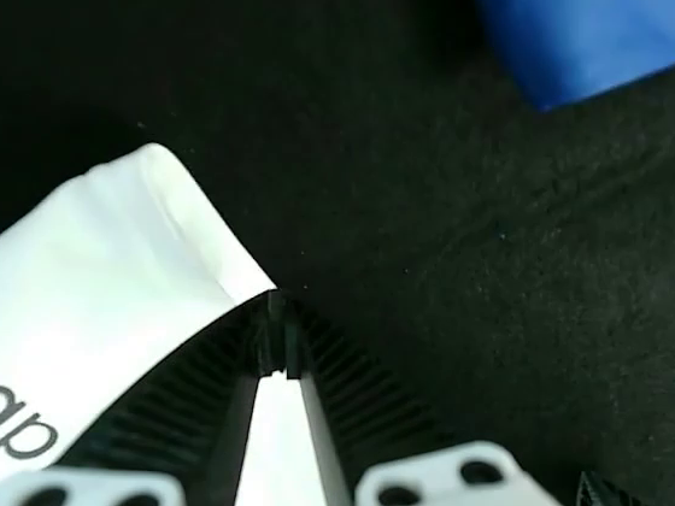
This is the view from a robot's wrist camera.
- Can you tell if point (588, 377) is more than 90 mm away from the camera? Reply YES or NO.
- YES
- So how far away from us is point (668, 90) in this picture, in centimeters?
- about 17.6 cm
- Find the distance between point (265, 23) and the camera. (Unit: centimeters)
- about 18.8 cm
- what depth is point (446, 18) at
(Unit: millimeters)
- about 183 mm
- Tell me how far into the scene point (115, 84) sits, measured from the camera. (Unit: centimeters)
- about 19.3 cm
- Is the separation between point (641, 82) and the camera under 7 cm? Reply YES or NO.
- NO
